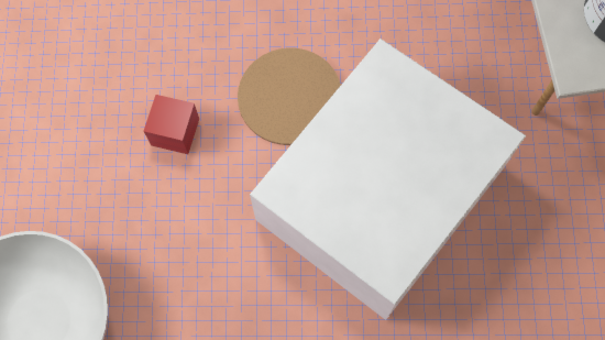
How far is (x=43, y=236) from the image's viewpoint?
2.393ft

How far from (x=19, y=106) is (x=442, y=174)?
0.429 metres

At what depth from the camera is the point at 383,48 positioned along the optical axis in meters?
0.743

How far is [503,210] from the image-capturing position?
78.1 cm

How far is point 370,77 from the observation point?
73.4cm

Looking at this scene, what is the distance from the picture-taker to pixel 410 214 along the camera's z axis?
69.3cm

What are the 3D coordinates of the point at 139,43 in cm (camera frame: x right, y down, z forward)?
(-16.8, -13.1, 84.2)

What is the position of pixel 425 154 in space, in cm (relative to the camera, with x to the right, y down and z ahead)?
(10.4, -1.3, 71.0)

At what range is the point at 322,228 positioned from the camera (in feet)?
2.264

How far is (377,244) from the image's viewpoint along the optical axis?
685 millimetres

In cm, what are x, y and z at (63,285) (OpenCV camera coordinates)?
(-22.5, 10.9, 75.6)

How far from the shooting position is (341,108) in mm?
725

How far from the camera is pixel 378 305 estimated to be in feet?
2.343
